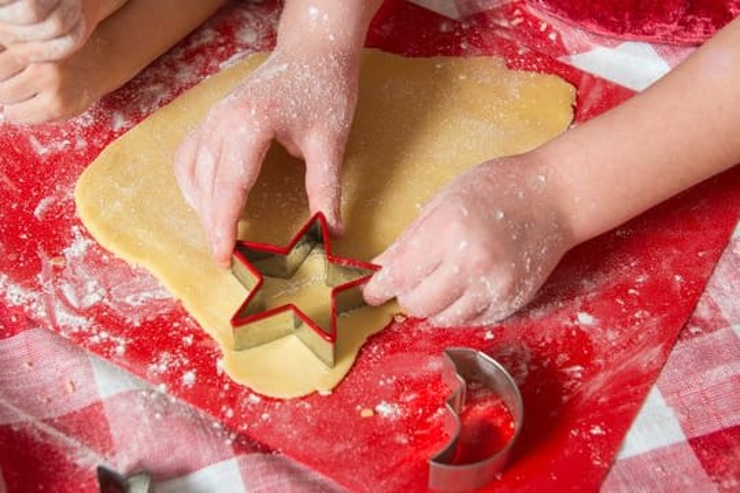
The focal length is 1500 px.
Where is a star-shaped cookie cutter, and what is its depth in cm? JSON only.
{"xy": [289, 314], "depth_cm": 71.5}
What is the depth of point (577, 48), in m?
0.877
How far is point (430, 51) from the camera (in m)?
0.860
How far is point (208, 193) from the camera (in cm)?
73.7
